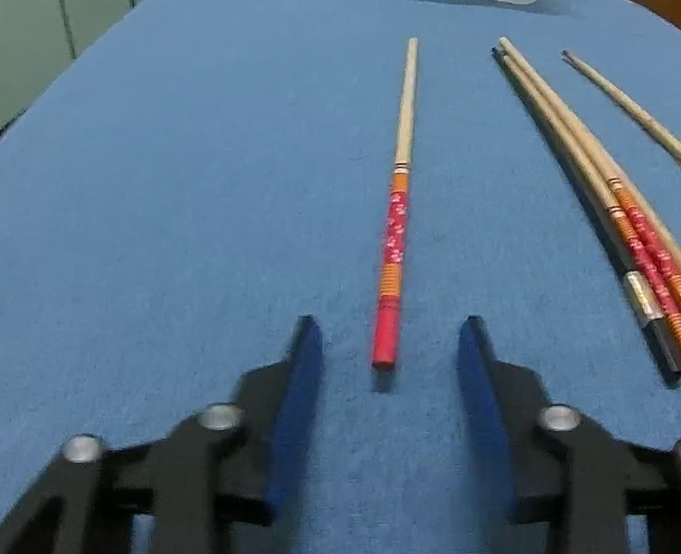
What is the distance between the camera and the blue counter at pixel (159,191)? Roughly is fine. The scene depth at the blue counter at pixel (159,191) is 180 mm.
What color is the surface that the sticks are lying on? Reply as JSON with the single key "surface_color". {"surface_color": "blue"}
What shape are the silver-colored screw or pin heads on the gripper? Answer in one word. round
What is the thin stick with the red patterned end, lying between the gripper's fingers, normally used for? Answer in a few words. picking up food
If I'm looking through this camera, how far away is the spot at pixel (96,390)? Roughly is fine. The distance from the camera to the spot at pixel (96,390) is 122 mm.
